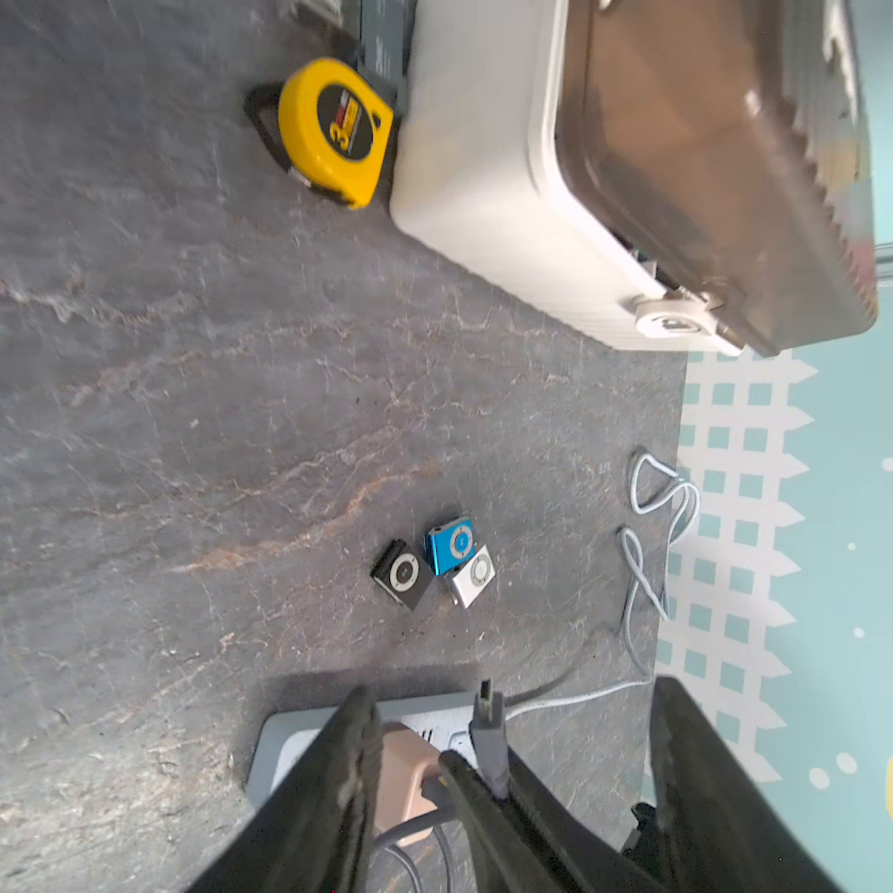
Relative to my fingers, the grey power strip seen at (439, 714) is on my left.
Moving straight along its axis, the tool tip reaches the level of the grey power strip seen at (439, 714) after 158 mm.
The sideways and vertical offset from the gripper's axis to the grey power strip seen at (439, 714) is 47 mm to the left and 224 mm down.
